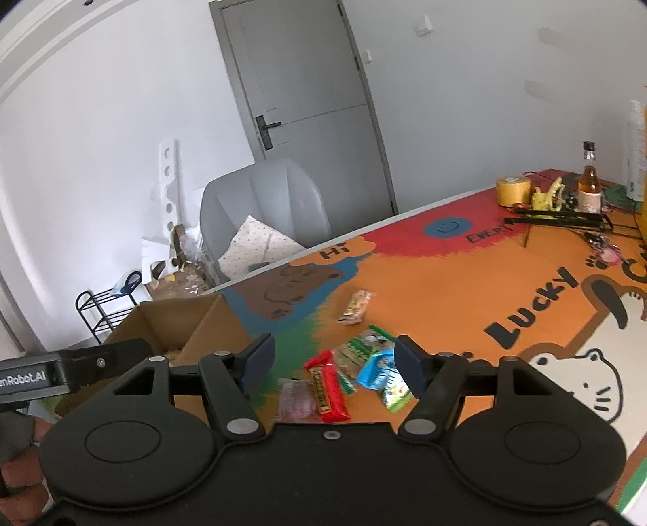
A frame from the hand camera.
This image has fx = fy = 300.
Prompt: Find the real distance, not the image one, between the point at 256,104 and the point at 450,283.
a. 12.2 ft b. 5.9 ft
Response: b

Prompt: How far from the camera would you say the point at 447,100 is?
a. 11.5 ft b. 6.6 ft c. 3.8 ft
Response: c

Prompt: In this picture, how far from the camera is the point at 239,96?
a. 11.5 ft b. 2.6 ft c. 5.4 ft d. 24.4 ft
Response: c

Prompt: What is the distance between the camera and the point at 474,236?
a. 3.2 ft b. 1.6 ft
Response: b

